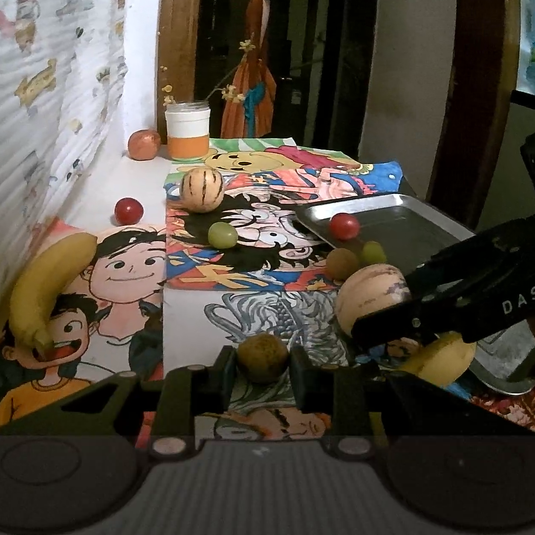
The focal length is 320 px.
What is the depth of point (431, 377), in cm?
14.2
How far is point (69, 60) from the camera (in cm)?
20.4
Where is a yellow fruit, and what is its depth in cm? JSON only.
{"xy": [442, 360], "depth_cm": 14.8}
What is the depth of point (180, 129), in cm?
50.3
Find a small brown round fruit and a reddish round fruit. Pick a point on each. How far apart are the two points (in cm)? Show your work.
Small brown round fruit: at (263, 352), depth ≈ 14.2 cm
Reddish round fruit: at (144, 144), depth ≈ 51.1 cm
Difference in the image plane ≈ 34.9 cm
Depth difference = 51.1 − 14.2 = 36.9 cm
Distance = √(difference in the image plane² + depth difference²) = √(34.9² + 36.9²) = 50.8 cm
